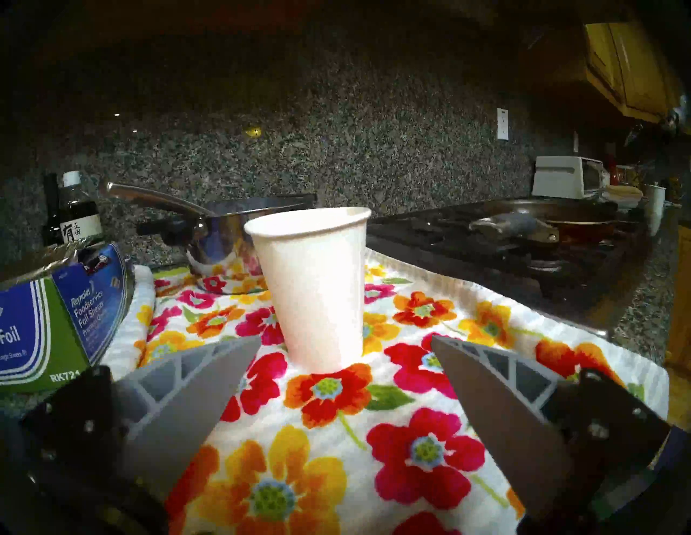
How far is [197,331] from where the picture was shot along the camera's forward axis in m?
0.25

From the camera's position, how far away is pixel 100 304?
0.21m

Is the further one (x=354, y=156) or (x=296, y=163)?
(x=354, y=156)

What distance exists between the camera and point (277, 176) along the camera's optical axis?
0.56 metres

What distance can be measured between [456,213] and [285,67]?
516 millimetres

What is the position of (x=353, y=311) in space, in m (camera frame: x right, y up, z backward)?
(0.006, -0.029, -0.175)

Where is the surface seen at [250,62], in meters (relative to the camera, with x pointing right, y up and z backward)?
(-0.193, 0.423, -0.476)

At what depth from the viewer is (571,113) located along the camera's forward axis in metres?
1.11

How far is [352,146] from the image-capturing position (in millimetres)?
629

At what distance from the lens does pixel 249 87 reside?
0.49 metres

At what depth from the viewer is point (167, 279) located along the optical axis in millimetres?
412

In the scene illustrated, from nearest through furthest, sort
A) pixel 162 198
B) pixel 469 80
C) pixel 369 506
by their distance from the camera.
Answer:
pixel 369 506 → pixel 162 198 → pixel 469 80

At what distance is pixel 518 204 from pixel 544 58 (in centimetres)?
84.3

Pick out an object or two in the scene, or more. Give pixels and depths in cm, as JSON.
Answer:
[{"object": "cup", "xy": [313, 284], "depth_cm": 15.1}]

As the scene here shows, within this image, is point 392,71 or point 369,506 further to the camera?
point 392,71

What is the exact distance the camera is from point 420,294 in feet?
0.94

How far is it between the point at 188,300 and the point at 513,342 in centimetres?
33.7

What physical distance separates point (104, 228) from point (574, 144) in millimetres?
1988
